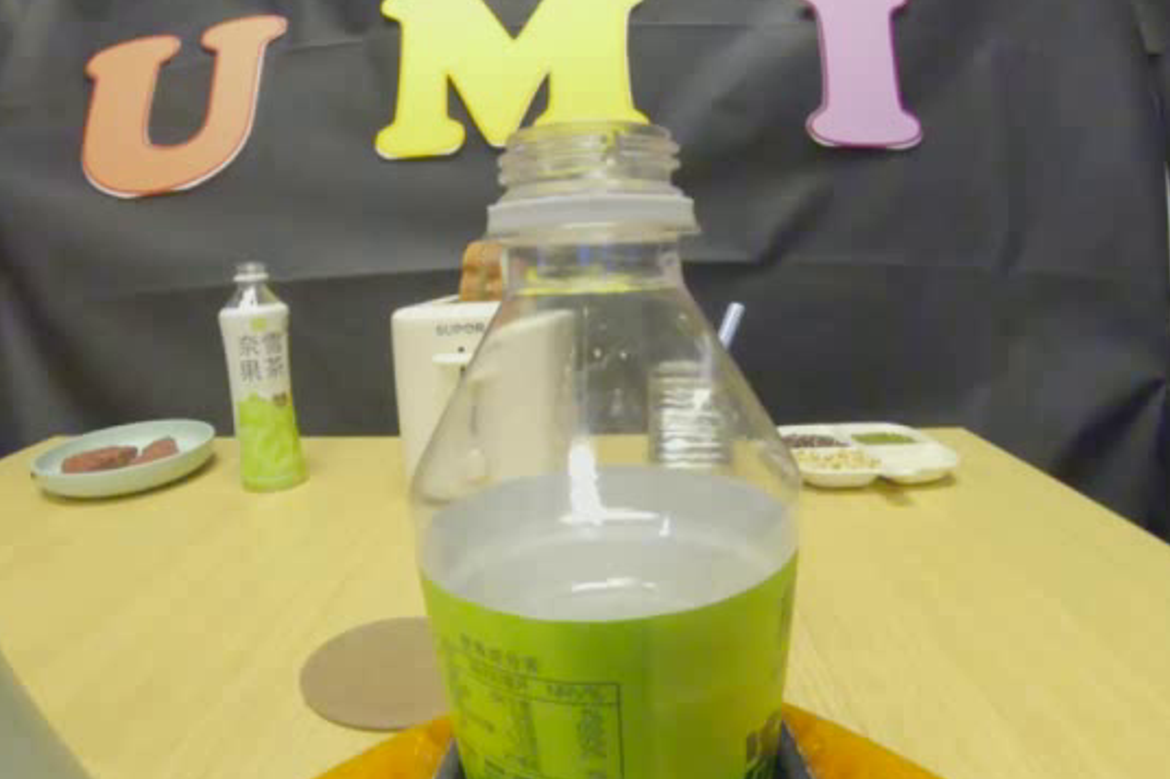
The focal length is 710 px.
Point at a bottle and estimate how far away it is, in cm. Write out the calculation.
Position in the image: (601, 481)
Endpoints: (418, 559), (795, 559)
Apparent span = 795 − 418 = 377 px
Actual span ≈ 5.6 cm
Depth = focal length × actual span / apparent span = 710 × 5.6 / 377 = 10.5 cm
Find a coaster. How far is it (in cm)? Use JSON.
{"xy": [369, 677], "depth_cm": 28.2}
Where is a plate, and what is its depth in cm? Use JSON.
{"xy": [77, 485], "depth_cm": 48.1}
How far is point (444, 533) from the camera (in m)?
0.100
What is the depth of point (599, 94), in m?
0.747
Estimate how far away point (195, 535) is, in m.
0.432
